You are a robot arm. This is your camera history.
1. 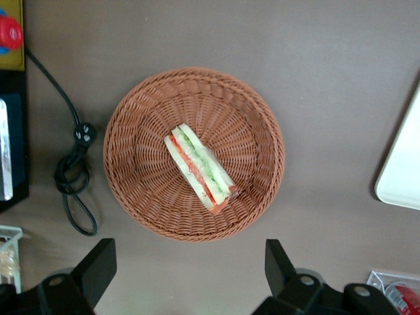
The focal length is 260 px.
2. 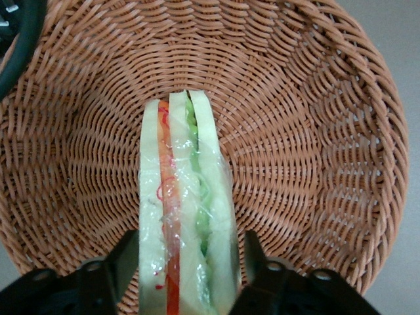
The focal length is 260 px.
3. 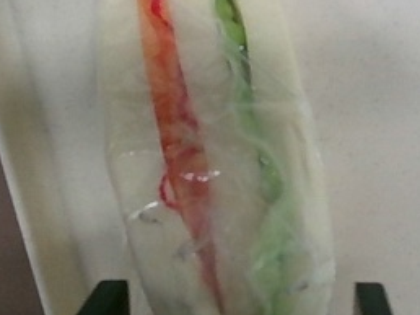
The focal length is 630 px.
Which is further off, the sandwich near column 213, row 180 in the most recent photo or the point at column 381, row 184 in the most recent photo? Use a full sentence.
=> That's the point at column 381, row 184 in the most recent photo.
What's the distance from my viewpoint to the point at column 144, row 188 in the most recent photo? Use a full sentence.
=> The camera is 15 centimeters from the point at column 144, row 188 in the most recent photo.
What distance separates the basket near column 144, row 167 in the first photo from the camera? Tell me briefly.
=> About 46 centimeters from the camera.
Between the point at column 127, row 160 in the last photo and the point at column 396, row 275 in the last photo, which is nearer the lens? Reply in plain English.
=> Going with the point at column 127, row 160 in the last photo.
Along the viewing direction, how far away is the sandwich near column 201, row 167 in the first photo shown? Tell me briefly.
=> Estimated at 37 centimeters.
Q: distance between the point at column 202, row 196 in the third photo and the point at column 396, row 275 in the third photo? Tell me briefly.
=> Around 9 centimeters, point to point.
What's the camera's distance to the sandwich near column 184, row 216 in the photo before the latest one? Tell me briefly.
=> Roughly 13 centimeters from the viewpoint.
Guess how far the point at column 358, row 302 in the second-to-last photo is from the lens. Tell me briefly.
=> It's about 9 centimeters away.
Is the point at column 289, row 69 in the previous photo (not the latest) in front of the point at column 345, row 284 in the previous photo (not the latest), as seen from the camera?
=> no
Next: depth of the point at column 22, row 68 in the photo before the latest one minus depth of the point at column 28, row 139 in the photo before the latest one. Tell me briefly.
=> Something like -3 centimeters.
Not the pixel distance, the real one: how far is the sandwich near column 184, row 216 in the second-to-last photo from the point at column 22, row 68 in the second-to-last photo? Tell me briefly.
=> Approximately 15 centimeters.
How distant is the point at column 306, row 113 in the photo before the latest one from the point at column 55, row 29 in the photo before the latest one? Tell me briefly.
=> approx 19 centimeters
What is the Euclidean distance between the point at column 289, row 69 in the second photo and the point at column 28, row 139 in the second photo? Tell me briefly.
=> 21 centimeters or so.
